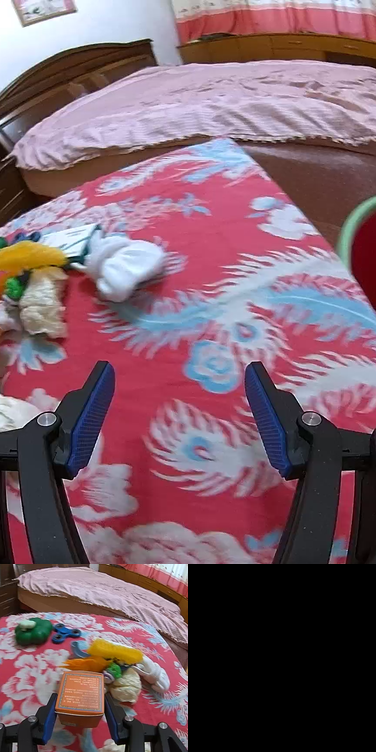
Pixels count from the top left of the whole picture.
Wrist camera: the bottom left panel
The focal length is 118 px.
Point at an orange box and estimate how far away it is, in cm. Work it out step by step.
Position in the image: (81, 692)
Edge pixels: (57, 697), (104, 701)
Span in the image = sqrt((104 - 57)^2 + (701 - 697)^2) = 47 px
True span: about 4.3 cm
Distance from the camera = focal length * true span / span in the image = 118 * 4.3 / 47 = 10.8 cm
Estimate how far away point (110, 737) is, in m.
0.141
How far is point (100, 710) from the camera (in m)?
0.098
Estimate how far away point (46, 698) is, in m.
0.169
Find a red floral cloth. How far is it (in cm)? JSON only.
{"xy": [10, 681], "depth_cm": 17.7}
